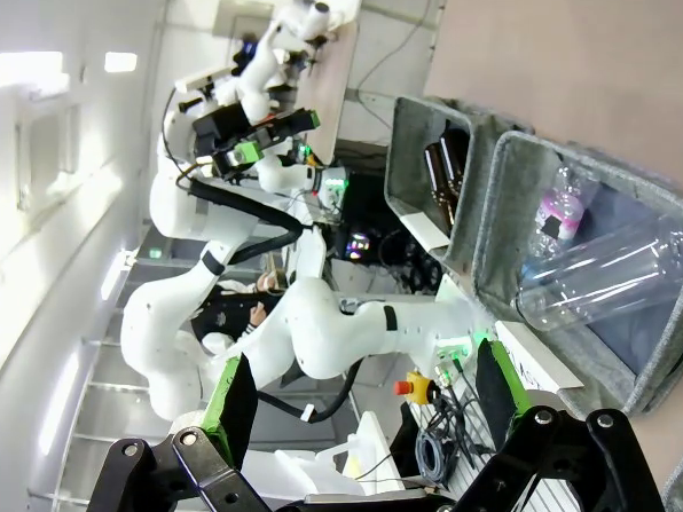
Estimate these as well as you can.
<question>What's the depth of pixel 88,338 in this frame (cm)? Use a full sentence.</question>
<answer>The range from the camera to pixel 88,338 is 285.2 cm.</answer>
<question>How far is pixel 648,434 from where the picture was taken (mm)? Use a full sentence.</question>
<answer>The camera sees pixel 648,434 at a depth of 315 mm.</answer>
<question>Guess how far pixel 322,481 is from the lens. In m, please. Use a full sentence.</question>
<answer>From where the picture was taken, pixel 322,481 is about 0.983 m away.</answer>
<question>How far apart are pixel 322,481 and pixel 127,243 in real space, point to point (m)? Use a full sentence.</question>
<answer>Measured point to point, pixel 322,481 and pixel 127,243 are 3.551 m apart.</answer>
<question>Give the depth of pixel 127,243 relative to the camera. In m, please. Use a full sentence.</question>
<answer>From the viewpoint of this photo, pixel 127,243 is 3.775 m away.</answer>
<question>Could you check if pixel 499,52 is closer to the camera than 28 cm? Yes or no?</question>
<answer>no</answer>
